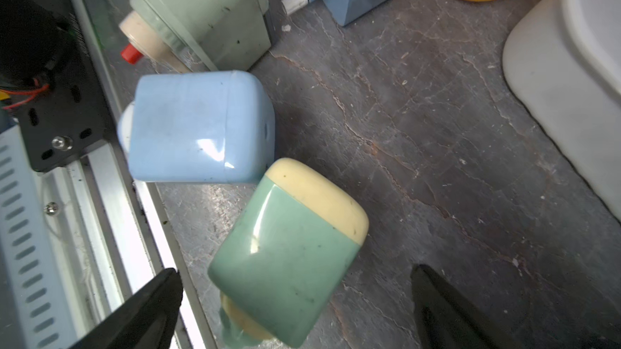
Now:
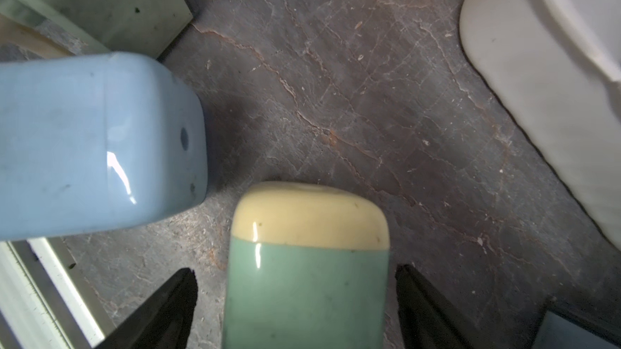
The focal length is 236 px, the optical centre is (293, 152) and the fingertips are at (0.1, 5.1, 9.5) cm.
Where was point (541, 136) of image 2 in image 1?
[587, 167]
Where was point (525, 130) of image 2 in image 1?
[571, 160]
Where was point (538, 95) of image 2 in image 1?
[580, 126]
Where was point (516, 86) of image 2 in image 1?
[558, 117]
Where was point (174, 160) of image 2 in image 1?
[260, 144]
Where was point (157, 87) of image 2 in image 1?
[256, 95]
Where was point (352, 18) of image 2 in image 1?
[399, 50]
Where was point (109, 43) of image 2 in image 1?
[217, 63]
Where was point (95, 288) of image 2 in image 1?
[179, 241]
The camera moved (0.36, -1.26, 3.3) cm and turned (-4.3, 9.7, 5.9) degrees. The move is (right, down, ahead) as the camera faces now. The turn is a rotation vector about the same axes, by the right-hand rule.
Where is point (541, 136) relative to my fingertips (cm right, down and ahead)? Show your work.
Match in image 1: (587, 167)
Lens distortion: small
With the camera's turn undone = (587, 167) rotated by (4.3, -9.7, -5.9) degrees = (502, 125)
Parallax in x = 502 - 541 = -39 px
Pixels from centre = 502 - 293 = 209 px
Depth = (focal length * move right - pixels from centre * move ahead) / parallax = (236 * 0.36 - 209 * 3.3) / (-39) = (84.96 - 689.7) / (-39) = -604.74 / (-39) = 15.5 cm
Right of the camera = (x - centre x) * depth / focal length = (541 - 293) * 15.5 / 236 = 16.3 cm
Down from the camera = (y - centre y) * depth / focal length = (136 - 152) * 15.5 / 236 = -1.1 cm
From the fingertips = (right, down, depth) - fingertips = (16.3, -1.1, 15.5) - (0.1, 5.1, 9.5) = (16.2, -6.2, 6.0) cm
Would the fingertips close on that exact spot? no
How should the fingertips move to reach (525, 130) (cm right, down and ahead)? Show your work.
Match in image 1: (571, 160)
Lens distortion: small
With the camera's turn undone = (571, 160) rotated by (4.3, -9.7, -5.9) degrees = (490, 120)
Parallax in x = 490 - 525 = -35 px
Pixels from centre = 490 - 293 = 197 px
Depth = (focal length * move right - pixels from centre * move ahead) / parallax = (236 * 0.36 - 197 * 3.3) / (-35) = (84.96 - 650.1) / (-35) = -565.14 / (-35) = 16.1 cm
Right of the camera = (x - centre x) * depth / focal length = (525 - 293) * 16.1 / 236 = 15.8 cm
Down from the camera = (y - centre y) * depth / focal length = (130 - 152) * 16.1 / 236 = -1.5 cm
From the fingertips = (right, down, depth) - fingertips = (15.8, -1.5, 16.1) - (0.1, 5.1, 9.5) = (15.7, -6.6, 6.6) cm
Would the fingertips close on that exact spot? no
